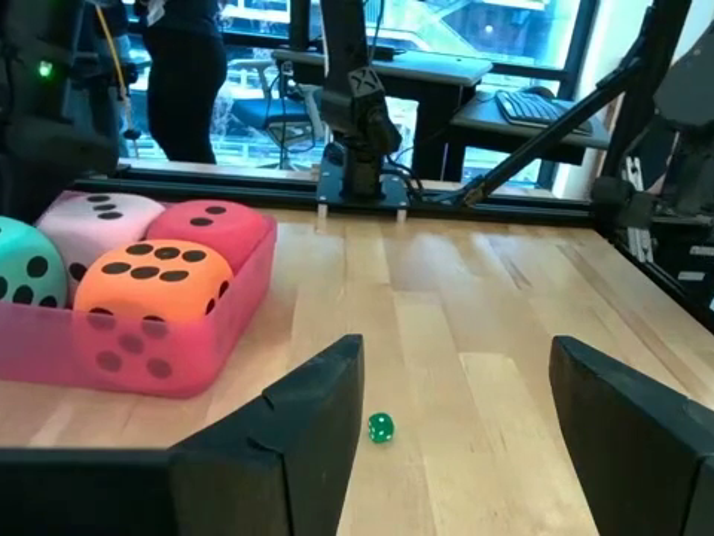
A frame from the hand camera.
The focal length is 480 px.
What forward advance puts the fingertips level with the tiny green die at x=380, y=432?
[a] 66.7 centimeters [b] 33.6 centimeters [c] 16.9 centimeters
c
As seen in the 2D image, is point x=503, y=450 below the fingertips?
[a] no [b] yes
b
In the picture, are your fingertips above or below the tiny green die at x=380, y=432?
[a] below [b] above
b
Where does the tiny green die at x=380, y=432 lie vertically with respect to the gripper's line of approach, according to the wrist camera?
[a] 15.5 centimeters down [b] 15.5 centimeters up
a
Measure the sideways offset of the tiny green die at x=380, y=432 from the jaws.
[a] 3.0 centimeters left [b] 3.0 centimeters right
a
